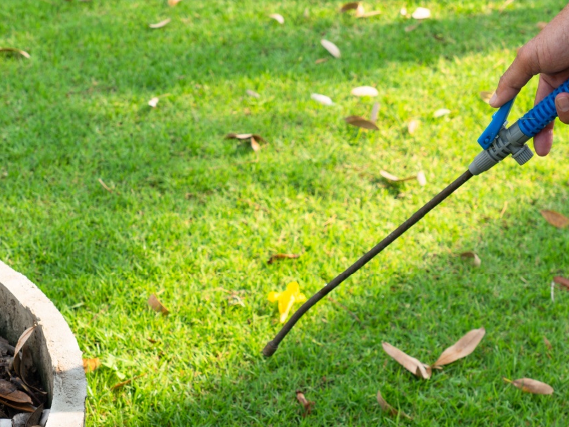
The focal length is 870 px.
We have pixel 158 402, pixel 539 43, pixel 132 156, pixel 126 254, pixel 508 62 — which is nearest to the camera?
pixel 539 43

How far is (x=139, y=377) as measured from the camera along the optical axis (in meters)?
2.52

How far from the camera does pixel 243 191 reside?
335 cm

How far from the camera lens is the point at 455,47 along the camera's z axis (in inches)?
177

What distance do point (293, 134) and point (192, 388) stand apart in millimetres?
1517

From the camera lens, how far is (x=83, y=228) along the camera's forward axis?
312 centimetres

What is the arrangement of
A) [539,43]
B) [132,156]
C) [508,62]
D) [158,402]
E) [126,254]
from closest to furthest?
[539,43]
[158,402]
[126,254]
[132,156]
[508,62]

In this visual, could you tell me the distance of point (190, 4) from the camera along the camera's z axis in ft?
15.9

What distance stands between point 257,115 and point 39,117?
3.06 ft

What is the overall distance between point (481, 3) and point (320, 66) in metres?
1.25

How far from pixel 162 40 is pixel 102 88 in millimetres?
553

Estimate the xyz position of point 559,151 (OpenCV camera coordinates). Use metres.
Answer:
(1.17, -0.26, 3.68)

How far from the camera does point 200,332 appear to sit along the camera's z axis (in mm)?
2692

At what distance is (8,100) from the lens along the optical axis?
3897 millimetres

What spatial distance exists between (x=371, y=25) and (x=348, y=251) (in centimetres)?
201

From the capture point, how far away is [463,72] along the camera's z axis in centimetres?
424

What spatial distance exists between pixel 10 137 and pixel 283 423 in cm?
189

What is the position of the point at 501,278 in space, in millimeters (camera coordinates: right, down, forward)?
(747, 223, 2960)

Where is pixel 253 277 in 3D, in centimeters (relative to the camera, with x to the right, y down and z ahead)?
(-10, 21, 291)

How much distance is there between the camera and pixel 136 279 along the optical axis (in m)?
2.89

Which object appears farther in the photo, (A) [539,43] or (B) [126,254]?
(B) [126,254]

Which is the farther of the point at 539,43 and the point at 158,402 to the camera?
the point at 158,402

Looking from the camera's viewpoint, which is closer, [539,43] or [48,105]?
[539,43]
